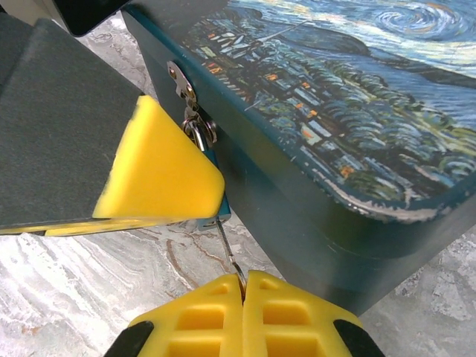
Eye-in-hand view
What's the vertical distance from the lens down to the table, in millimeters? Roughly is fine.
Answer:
156 millimeters.
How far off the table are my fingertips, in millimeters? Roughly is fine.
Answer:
60 millimeters.
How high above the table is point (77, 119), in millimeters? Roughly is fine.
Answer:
111 millimeters.
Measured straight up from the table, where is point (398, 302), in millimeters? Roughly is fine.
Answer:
0 millimeters.
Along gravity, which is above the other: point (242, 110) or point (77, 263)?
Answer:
Point (242, 110).
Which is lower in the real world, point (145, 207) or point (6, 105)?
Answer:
Point (145, 207).
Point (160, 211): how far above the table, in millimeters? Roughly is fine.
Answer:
88 millimeters.
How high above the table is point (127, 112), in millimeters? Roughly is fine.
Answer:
106 millimeters.
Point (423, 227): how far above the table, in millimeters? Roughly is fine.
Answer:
96 millimeters.
